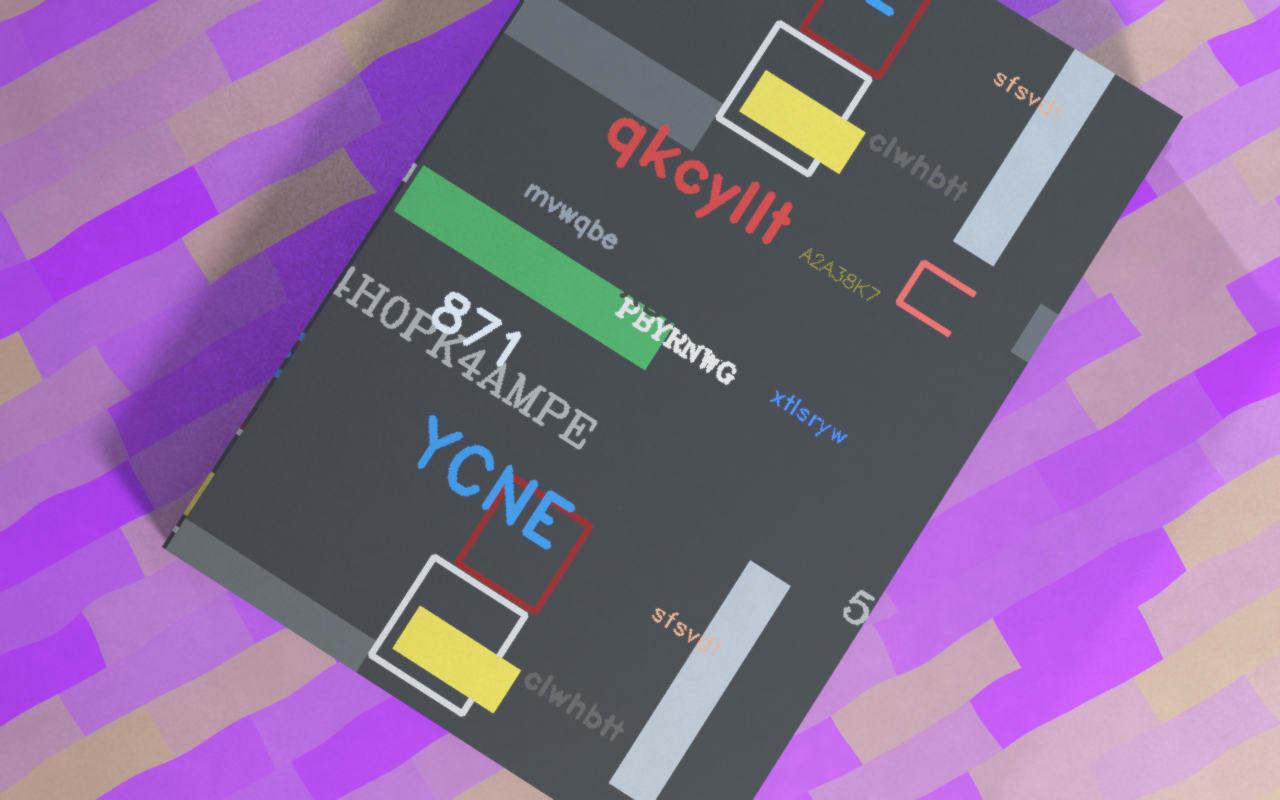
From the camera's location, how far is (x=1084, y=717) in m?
0.643

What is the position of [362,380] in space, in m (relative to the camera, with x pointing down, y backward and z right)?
(-0.004, -0.629, -0.053)

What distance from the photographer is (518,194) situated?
633 millimetres

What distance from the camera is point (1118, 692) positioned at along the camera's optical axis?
644 mm

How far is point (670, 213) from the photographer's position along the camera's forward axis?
0.633 metres

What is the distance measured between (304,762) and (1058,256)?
0.580ft

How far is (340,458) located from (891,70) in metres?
0.130

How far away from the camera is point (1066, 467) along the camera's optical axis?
64.9 centimetres

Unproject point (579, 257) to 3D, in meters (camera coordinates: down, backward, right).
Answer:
(-0.027, -0.632, -0.012)

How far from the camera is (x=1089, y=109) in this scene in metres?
0.635

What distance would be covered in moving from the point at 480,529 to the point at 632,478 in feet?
0.100

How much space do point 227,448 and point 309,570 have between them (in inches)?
1.12

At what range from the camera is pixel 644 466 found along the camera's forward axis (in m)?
0.627

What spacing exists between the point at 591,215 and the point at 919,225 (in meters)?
0.063

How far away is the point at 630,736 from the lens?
2.039 feet

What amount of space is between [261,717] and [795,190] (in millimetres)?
147

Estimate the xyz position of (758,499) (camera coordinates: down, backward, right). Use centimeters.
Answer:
(1.9, -62.7, 2.3)

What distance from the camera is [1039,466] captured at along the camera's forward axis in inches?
25.54
